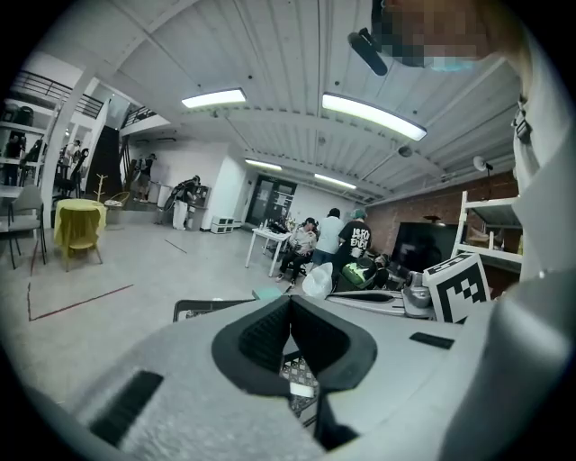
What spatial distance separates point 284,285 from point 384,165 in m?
3.344

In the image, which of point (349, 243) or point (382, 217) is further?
point (382, 217)

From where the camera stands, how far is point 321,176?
3627 millimetres

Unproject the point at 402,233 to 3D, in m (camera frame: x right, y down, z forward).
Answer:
(1.981, 0.057, 1.962)

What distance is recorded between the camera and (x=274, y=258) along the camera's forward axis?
2385 mm

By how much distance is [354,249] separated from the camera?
1.786m

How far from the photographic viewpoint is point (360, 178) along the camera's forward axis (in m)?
3.693

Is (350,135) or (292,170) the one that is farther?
(292,170)

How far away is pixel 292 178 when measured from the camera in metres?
4.720

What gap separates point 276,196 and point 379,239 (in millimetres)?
3666

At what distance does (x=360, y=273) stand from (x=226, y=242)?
3.236m

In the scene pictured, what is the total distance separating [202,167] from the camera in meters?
3.596

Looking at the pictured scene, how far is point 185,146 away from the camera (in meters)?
3.617

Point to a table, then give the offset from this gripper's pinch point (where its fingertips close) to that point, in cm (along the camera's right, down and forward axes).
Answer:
(270, 234), offset (-34.2, 2.4, 237.3)

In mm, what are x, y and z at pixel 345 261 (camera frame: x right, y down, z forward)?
(833, 461, 1897)

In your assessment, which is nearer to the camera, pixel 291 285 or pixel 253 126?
pixel 291 285

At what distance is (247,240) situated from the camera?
4315 millimetres

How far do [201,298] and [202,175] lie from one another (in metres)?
3.723
